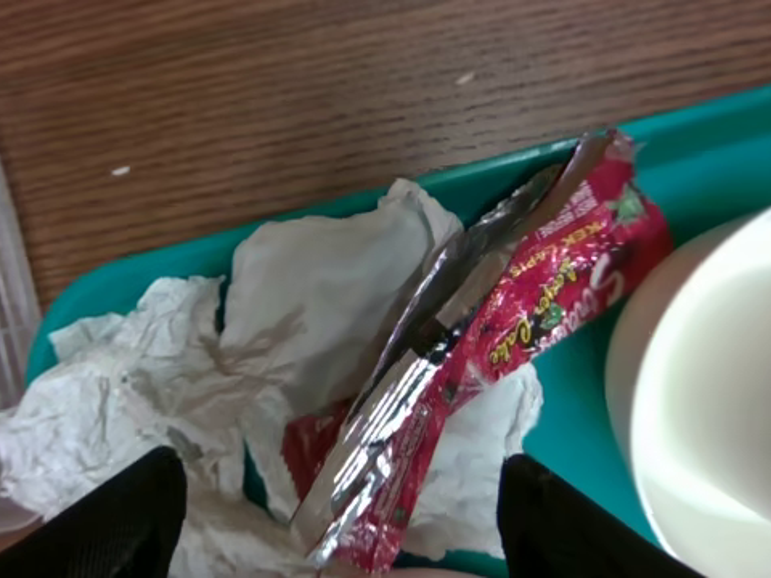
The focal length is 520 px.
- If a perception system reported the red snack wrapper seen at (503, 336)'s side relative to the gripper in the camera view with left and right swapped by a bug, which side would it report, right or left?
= left
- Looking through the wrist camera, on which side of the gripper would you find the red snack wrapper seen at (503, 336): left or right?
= right
